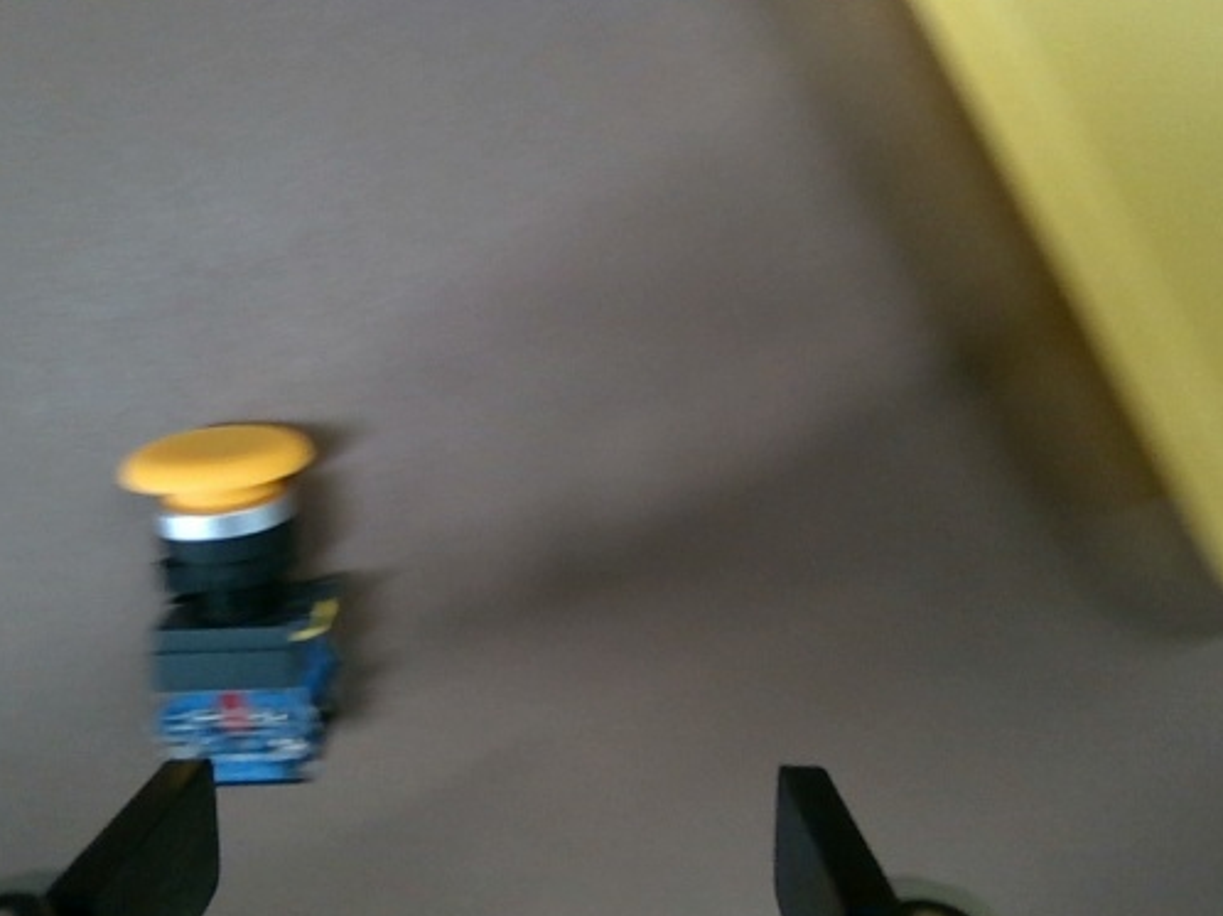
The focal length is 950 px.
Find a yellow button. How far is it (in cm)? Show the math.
Location: (209, 470)
Endpoints: (119, 469), (300, 469)
Apparent span = 300 − 119 = 181 px
Actual span ≈ 3.8 cm
Depth = focal length × actual span / apparent span = 950 × 3.8 / 181 = 19.9 cm
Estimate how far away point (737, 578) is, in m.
0.24
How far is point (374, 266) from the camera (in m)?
0.22
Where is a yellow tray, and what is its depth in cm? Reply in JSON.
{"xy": [1133, 6], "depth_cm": 21.2}
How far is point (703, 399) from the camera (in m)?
0.23
